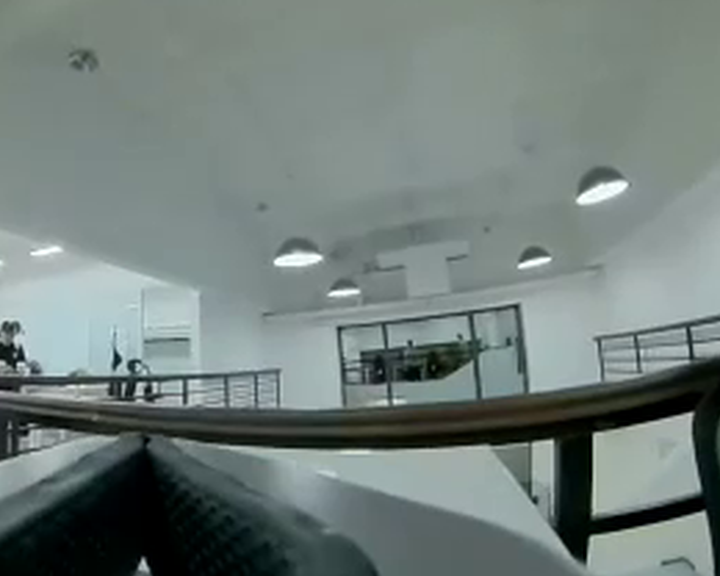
depth from camera for the surface at (333, 206) About 612 cm.
camera to the surface at (109, 54) distance pls Approximately 253 cm.
Camera-wise, the surface at (76, 20) or the surface at (9, 289), which is closer? The surface at (76, 20) is nearer the lens.
depth from camera for the surface at (78, 106) Roughly 275 cm.
Please report the distance between the lens and the surface at (31, 106). 229 cm from the camera.
What's the depth of the surface at (189, 267) in this frame? 465 cm or so.
Distance, the surface at (189, 267) to the surface at (333, 206)? About 237 cm apart.
